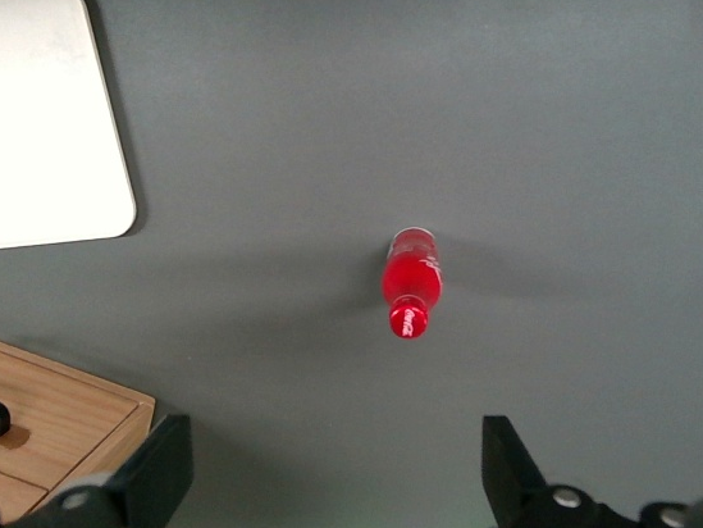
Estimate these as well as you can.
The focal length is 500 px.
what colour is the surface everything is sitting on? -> it's a plain grey.
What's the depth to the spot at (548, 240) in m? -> 0.509
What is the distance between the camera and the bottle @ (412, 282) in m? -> 0.394
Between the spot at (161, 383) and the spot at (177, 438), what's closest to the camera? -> spot at (177, 438)
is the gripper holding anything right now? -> no, its jaws are open and empty.
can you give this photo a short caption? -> small red bottle below an open gripper
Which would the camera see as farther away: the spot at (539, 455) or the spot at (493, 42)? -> spot at (539, 455)
